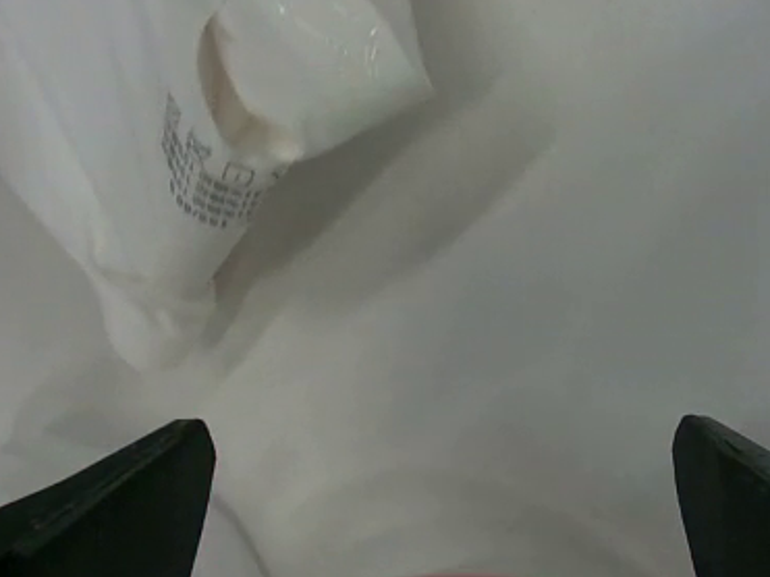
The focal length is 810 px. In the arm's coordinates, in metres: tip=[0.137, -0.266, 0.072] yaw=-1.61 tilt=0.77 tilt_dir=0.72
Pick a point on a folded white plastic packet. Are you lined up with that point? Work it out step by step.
Folded white plastic packet: pixel (177, 67)
Where the gripper would land, going straight down: (573, 353)
Error right in the picture ~ -0.048 m
Error up in the picture ~ 0.065 m
Picture right, in the arm's axes = (cos(yaw), sin(yaw)) = (cos(-1.61), sin(-1.61)) = (-0.039, -0.999)
Picture up, in the arm's axes = (-sin(yaw), cos(yaw)) = (0.999, -0.039)
Move = error right * picture right + error up * picture up = -0.048 * (-0.039, -0.999) + 0.065 * (0.999, -0.039) = (0.067, 0.045) m
Target = tip + move = (0.137, -0.266) + (0.067, 0.045) = (0.204, -0.221) m
Distance to move = sqrt(0.067**2 + 0.045**2) = 0.081 m
Lined up (within 0.02 m)? 0.081 >= 0.02, so no
